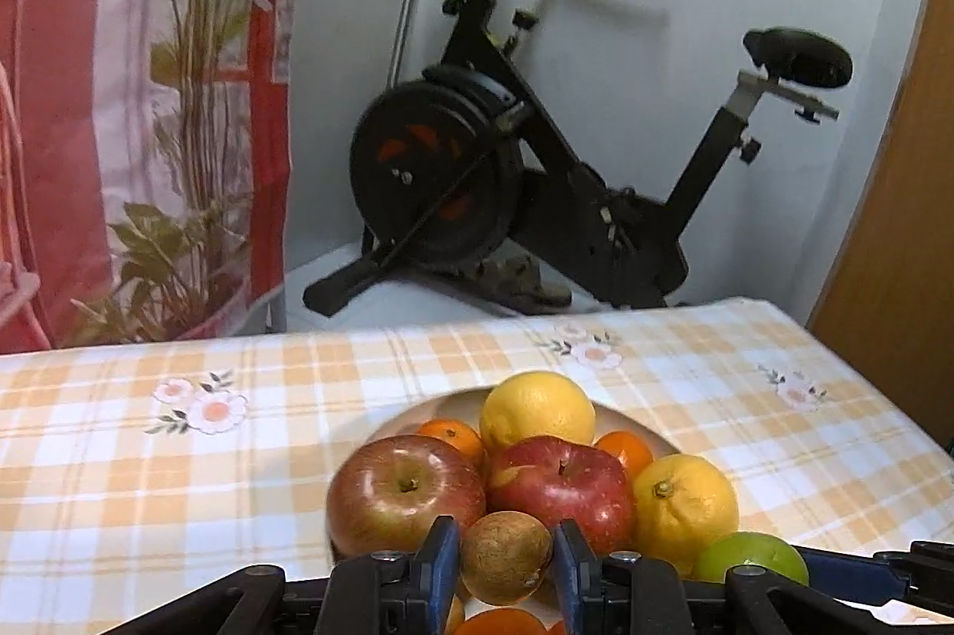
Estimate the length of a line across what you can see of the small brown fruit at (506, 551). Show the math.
Actual span ≈ 2.5 cm
Edges: (506, 511), (506, 605)
Span in the image = 605 − 511 = 94 px
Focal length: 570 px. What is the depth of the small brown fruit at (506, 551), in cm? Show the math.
Depth = focal length × actual span ÷ span in the image = 570 × 2.5 ÷ 94 = 15.2 cm
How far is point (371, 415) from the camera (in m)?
0.334
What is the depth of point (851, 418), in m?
0.413
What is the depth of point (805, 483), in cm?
34.2
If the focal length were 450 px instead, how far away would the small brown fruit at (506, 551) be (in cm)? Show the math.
Depth = focal length × actual span ÷ span in the image = 450 × 2.5 ÷ 94 = 12.0 cm
